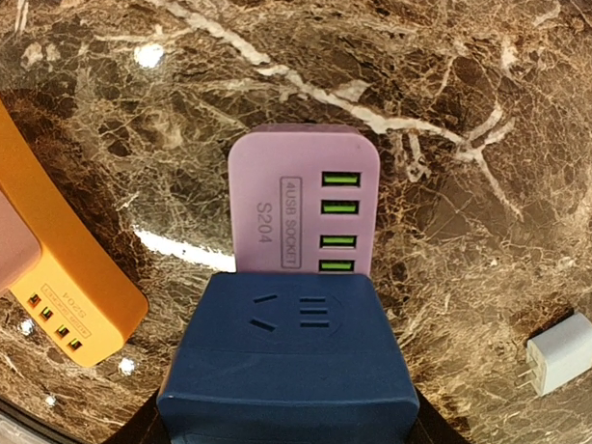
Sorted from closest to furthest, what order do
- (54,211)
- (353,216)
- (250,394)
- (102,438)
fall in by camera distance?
(250,394) < (353,216) < (54,211) < (102,438)

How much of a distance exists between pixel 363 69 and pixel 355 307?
0.089 meters

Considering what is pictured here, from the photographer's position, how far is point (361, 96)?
0.401 ft

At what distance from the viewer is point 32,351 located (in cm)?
18.6

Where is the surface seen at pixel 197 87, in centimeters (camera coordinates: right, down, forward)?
(-4.0, -5.4, 12.2)

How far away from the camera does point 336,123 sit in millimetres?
126

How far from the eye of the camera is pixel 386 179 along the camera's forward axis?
134mm

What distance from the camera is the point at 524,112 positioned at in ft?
0.395

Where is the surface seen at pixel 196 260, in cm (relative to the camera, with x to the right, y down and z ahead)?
(-4.7, 1.8, 15.0)

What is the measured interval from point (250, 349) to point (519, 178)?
0.456 feet

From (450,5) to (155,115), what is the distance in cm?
13.3

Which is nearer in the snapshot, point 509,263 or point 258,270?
point 258,270

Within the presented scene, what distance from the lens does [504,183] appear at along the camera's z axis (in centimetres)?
13.3

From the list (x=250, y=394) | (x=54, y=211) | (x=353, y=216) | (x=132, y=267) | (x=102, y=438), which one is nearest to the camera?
(x=250, y=394)

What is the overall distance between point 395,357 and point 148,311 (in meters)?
0.138

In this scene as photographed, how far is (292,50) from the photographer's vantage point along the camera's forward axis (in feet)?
0.382

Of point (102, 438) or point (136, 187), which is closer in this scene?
point (136, 187)

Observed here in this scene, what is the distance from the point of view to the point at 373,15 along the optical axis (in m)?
0.110

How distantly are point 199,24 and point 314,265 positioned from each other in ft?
0.343

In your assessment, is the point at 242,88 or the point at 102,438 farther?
the point at 102,438

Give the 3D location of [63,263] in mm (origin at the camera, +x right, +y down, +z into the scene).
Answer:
(-104, 18, 121)

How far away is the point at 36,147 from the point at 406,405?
0.620ft

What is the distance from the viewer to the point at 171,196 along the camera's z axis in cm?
13.9
